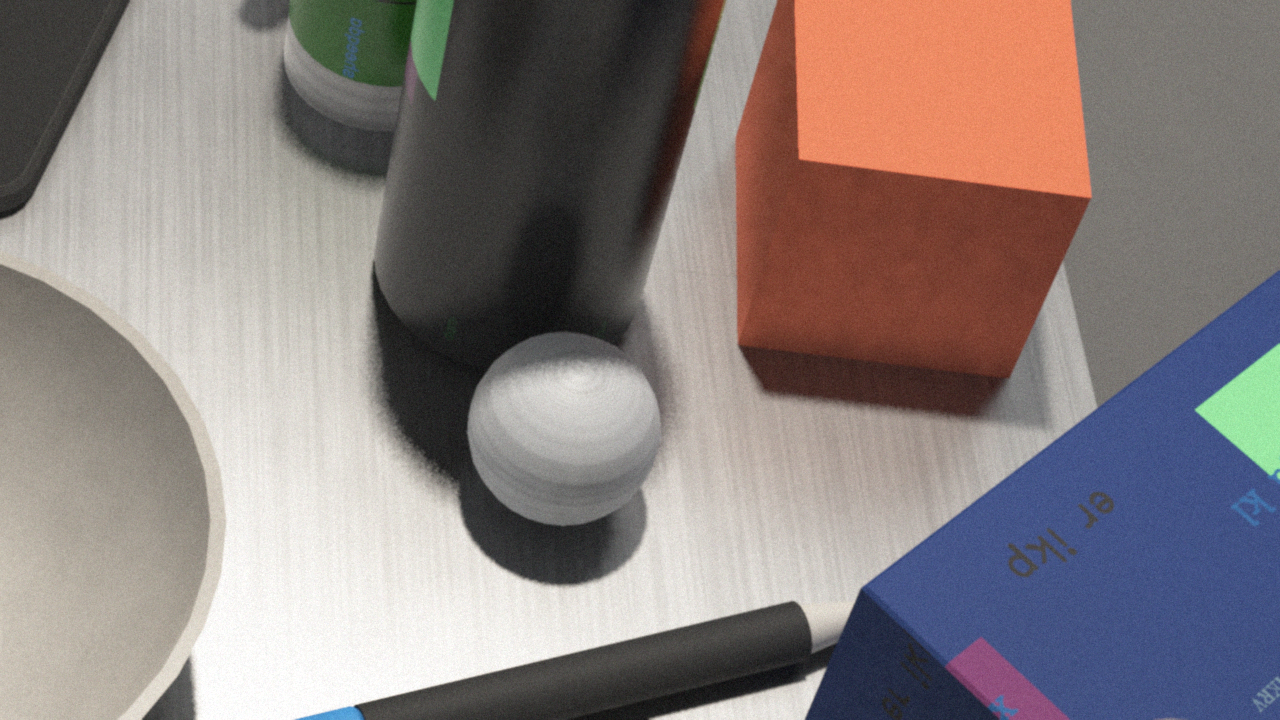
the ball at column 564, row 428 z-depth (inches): 23.4
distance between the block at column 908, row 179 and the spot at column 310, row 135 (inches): 5.7
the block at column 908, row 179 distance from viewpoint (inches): 24.4
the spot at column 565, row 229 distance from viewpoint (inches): 23.7
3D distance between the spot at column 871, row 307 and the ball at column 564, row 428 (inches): 3.6
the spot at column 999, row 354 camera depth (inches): 26.1
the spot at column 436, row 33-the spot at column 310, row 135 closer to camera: spot at column 436, row 33
